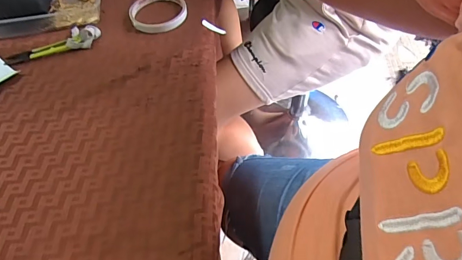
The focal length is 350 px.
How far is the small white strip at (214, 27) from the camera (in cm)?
53.0
